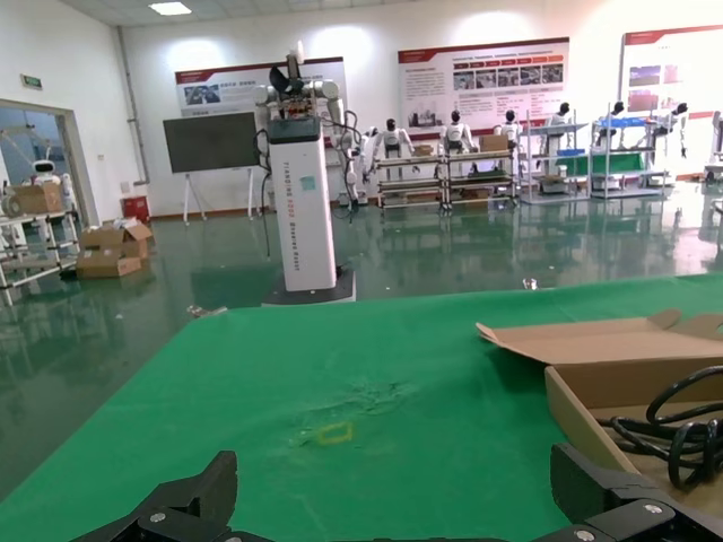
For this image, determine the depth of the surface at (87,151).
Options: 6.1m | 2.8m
6.1m
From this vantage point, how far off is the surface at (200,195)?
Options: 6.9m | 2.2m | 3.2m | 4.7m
6.9m
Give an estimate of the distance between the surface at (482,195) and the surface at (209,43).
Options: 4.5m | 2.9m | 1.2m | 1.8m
4.5m
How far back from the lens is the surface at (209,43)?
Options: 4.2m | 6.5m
6.5m
